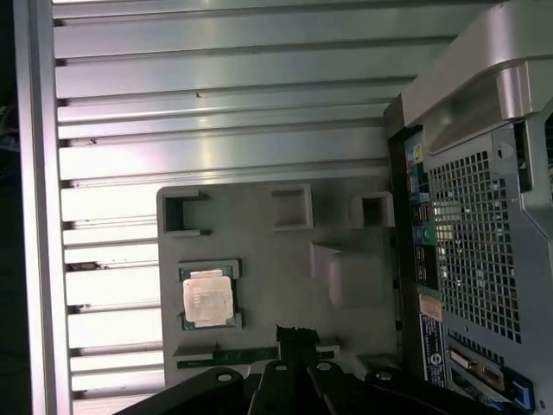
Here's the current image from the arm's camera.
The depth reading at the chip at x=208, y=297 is 30.2 centimetres.
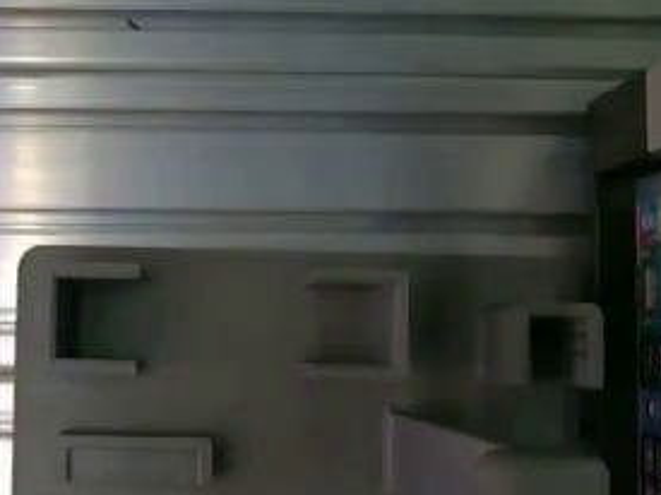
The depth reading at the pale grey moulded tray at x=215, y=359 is 35.9 centimetres.
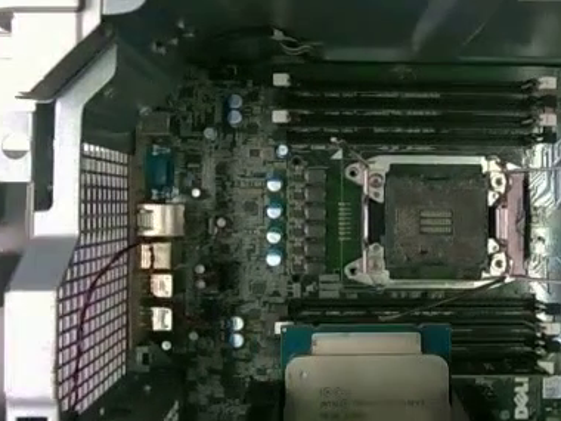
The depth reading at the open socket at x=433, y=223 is 32.9 centimetres.
